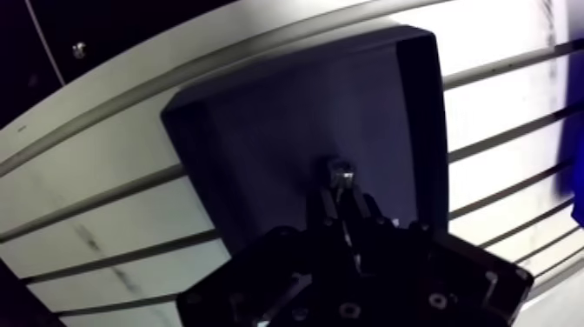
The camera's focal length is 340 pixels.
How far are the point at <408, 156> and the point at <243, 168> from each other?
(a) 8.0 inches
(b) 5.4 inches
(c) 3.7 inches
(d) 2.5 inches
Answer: c
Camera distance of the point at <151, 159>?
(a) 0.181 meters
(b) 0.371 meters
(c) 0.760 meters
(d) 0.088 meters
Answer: a
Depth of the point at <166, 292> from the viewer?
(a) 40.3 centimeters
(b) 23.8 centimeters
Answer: b
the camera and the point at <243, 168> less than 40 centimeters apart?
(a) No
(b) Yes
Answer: b
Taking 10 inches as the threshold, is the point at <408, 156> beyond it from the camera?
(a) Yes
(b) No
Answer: b
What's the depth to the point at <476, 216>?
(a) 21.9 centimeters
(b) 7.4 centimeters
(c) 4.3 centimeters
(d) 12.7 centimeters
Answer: a
